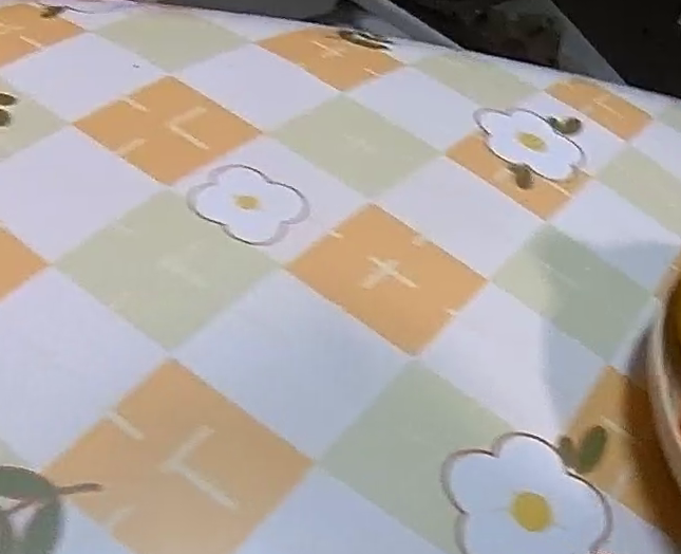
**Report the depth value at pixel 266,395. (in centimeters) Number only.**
23.4

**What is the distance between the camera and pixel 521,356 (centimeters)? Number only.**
27.3

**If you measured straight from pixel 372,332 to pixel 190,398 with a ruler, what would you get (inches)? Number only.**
2.6

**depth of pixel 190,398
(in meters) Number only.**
0.227

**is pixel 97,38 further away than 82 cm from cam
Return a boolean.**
false

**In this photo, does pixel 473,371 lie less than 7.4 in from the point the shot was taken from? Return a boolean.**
false

